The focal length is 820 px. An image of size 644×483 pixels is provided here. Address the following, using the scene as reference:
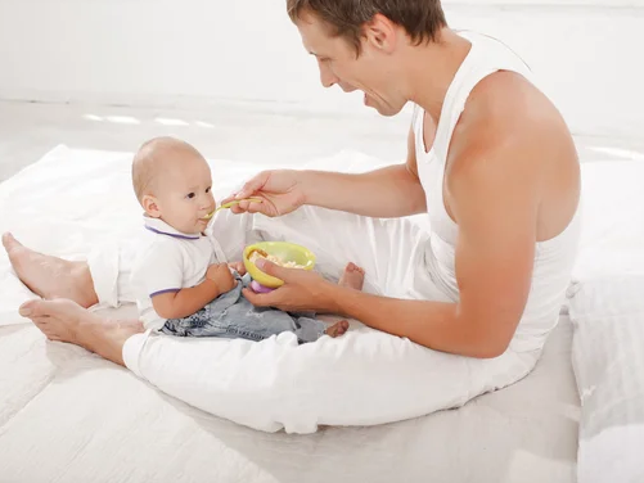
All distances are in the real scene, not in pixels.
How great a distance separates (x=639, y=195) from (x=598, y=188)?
105 millimetres

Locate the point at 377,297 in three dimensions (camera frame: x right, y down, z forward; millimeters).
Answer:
(106, 108, 1591)

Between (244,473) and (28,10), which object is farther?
(28,10)

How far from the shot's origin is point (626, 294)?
1.67 meters

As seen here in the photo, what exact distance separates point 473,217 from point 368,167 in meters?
1.07

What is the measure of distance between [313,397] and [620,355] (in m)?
0.57

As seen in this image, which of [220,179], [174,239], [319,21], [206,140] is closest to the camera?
[319,21]

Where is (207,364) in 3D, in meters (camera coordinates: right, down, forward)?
(-0.21, 0.23, 1.52)

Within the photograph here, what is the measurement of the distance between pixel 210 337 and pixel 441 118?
636 millimetres

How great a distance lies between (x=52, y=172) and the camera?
97.4 inches

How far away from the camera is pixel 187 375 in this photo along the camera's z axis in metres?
1.51

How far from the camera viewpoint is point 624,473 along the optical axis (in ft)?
4.25

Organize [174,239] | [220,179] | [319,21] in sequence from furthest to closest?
[220,179]
[174,239]
[319,21]

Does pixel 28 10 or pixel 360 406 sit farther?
pixel 28 10

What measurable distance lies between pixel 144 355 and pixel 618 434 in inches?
34.0

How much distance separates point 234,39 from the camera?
3615 millimetres

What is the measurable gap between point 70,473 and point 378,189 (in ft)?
2.87

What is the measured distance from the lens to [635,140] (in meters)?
3.31

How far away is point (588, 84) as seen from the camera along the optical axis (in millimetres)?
3292

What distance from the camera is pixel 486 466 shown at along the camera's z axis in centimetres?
138

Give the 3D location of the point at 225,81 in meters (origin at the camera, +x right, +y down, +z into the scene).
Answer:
(-0.44, -0.73, 3.72)

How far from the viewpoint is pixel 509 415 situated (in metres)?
1.48
